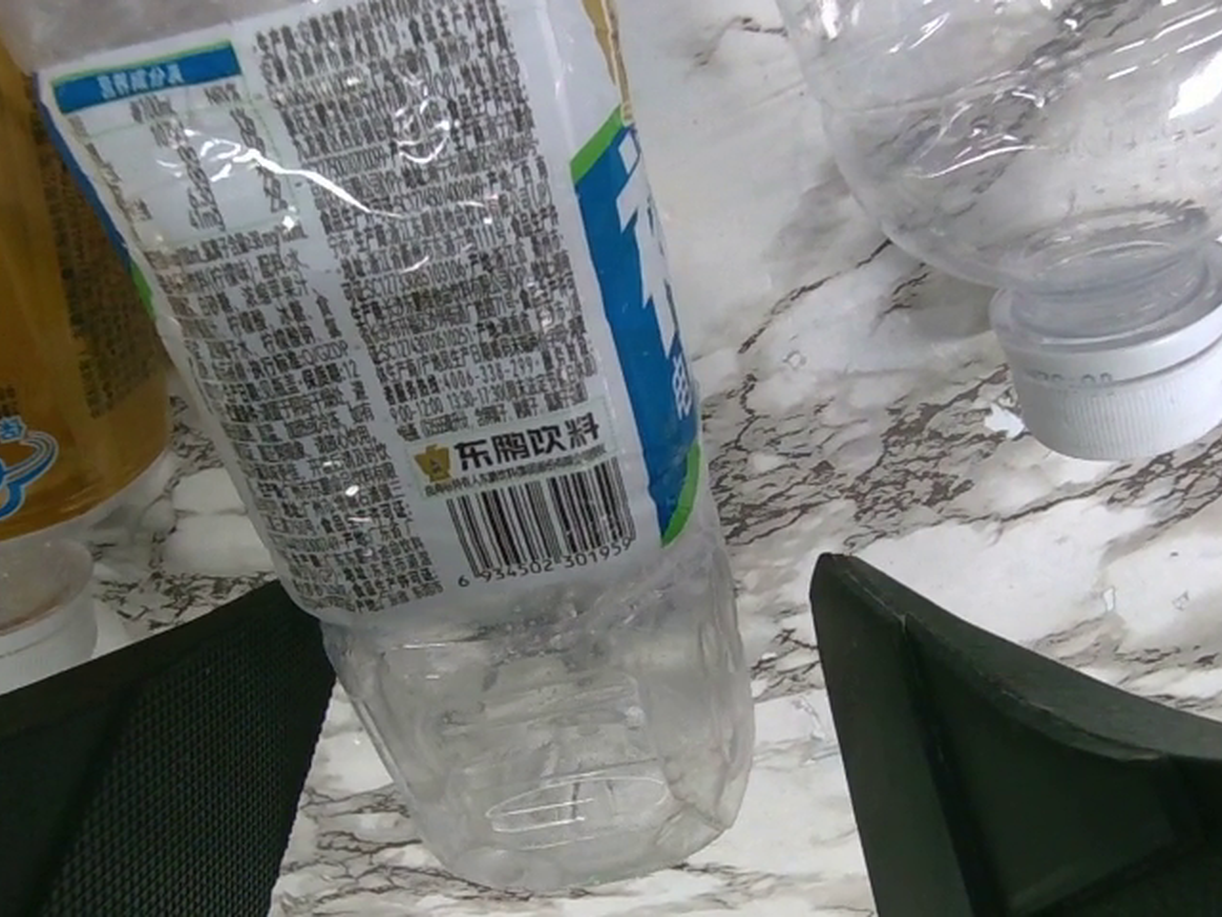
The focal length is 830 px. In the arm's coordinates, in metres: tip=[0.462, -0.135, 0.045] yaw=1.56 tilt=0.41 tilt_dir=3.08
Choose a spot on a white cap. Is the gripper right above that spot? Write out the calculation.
White cap: pixel (1121, 400)
Where the gripper would land: (580, 571)
Offset right in the picture: about 0.079 m
Offset up in the picture: about 0.039 m
Picture right, in the arm's axes = (cos(yaw), sin(yaw)) = (cos(1.56), sin(1.56)) = (0.011, 1.000)
Picture up, in the arm's axes = (-sin(yaw), cos(yaw)) = (-1.000, 0.011)
Move = offset right * picture right + offset up * picture up = 0.079 * (0.011, 1.000) + 0.039 * (-1.000, 0.011) = (-0.038, 0.079) m
Goal = tip + move = (0.462, -0.135) + (-0.038, 0.079) = (0.424, -0.056) m
Length of the move = sqrt((-0.038)^2 + 0.079^2) = 0.088 m
Lined up (within 0.02 m)? 0.088 >= 0.02, so no
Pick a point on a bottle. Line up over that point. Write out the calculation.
Bottle: pixel (358, 161)
Where the gripper would land: (580, 571)
Offset right in the picture: about -0.021 m
Offset up in the picture: about 0.074 m
Picture right, in the arm's axes = (cos(yaw), sin(yaw)) = (cos(1.56), sin(1.56)) = (0.011, 1.000)
Picture up, in the arm's axes = (-sin(yaw), cos(yaw)) = (-1.000, 0.011)
Move = offset right * picture right + offset up * picture up = -0.021 * (0.011, 1.000) + 0.074 * (-1.000, 0.011) = (-0.074, -0.020) m
Goal = tip + move = (0.462, -0.135) + (-0.074, -0.020) = (0.388, -0.155) m
Length of the move = sqrt((-0.074)^2 + (-0.020)^2) = 0.077 m
Already lined up (within 0.02 m)? 0.077 >= 0.02, so no
